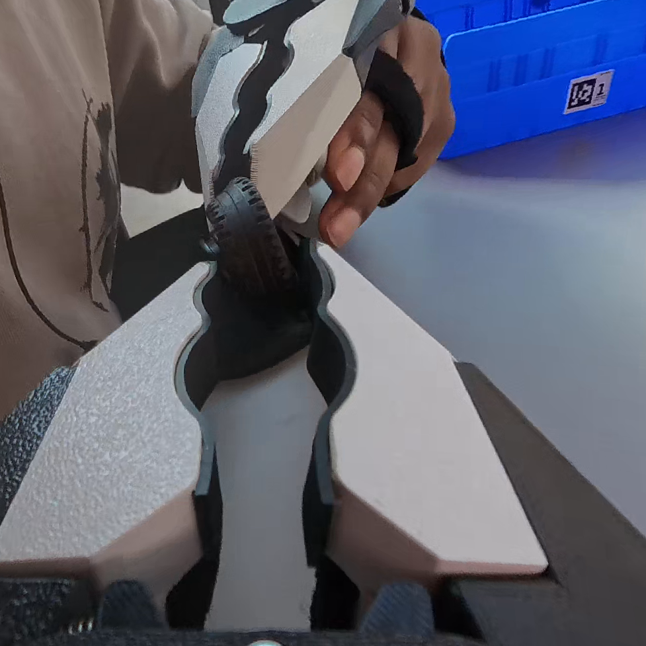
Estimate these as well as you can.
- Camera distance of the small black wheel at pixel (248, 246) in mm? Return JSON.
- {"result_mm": 123}
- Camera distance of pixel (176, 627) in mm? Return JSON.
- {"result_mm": 193}
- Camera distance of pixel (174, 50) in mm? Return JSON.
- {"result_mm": 363}
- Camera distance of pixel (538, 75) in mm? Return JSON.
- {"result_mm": 441}
